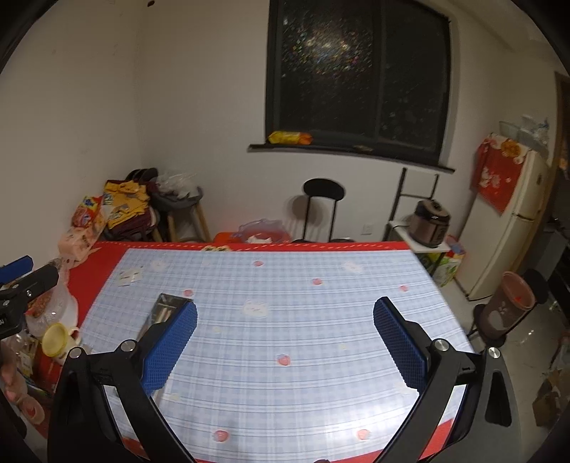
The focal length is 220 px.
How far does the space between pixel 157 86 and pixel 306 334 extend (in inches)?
58.09

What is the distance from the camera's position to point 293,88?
1.127 m

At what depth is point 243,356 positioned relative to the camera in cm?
40.4

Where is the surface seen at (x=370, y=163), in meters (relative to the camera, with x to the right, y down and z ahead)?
(0.573, -0.483, 1.311)

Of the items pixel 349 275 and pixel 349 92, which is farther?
pixel 349 92

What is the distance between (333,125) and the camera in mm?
1277

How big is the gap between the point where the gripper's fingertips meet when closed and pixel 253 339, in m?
0.370

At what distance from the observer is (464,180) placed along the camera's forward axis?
1.377m

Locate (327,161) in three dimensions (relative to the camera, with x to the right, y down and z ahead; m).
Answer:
(0.272, -0.473, 1.297)

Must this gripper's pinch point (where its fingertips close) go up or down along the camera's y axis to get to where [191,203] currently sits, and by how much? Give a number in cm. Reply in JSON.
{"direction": "up", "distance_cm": 22.0}

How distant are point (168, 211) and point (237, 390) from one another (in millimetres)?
1046

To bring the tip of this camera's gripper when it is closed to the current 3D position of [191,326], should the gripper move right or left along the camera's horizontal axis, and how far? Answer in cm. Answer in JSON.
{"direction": "left", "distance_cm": 5.1}

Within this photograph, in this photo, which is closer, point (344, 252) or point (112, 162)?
point (344, 252)

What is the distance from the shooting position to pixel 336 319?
490 mm

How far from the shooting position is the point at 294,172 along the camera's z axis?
1.332m

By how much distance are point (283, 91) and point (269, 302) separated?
121.5 cm

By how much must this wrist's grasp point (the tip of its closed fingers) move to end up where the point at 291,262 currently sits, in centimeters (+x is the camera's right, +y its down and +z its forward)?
(2.2, 4.0, 53.3)

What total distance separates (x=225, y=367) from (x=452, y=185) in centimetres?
197.6

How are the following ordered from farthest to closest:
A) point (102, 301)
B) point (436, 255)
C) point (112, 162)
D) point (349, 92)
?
point (436, 255) > point (349, 92) > point (112, 162) > point (102, 301)

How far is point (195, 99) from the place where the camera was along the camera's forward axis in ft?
3.381

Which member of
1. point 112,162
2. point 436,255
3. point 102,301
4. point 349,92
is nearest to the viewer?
point 102,301

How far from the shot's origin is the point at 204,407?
296 mm

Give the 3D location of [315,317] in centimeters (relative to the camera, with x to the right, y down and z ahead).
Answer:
(7.6, 19.2, 49.6)

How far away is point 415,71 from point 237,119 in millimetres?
1328

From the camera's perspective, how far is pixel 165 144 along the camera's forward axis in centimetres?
115.5

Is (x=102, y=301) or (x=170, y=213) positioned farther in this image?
(x=170, y=213)

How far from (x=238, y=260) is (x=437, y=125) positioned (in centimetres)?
178.0
